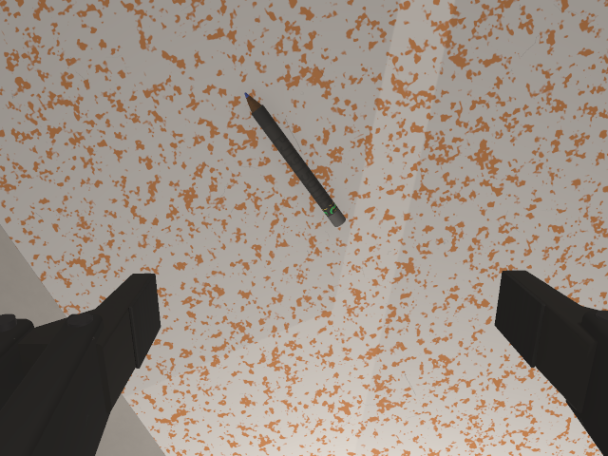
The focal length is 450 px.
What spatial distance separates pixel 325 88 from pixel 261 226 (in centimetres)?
13.1

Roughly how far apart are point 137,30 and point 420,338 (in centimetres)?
37.6

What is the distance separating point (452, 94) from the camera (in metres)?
0.38

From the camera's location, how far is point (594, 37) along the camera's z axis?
37.3 cm

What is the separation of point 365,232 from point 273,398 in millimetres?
201

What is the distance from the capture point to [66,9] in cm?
34.3

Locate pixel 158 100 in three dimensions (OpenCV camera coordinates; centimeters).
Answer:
(-12.1, -10.6, 36.9)

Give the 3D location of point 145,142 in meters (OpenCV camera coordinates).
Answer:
(-0.135, -0.073, 0.379)

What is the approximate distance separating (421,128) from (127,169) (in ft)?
0.83

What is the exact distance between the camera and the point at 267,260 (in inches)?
16.53

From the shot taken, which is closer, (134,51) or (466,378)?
(134,51)

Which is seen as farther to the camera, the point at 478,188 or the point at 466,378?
the point at 466,378

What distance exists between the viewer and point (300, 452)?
49.5 cm

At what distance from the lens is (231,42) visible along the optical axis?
358 mm

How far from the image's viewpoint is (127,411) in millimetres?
1245

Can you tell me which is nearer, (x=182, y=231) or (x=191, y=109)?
(x=191, y=109)

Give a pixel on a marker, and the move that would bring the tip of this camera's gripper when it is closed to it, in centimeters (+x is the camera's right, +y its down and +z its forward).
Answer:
(295, 161), offset (-1.3, -7.4, 26.2)

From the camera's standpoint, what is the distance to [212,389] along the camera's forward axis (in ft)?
1.52
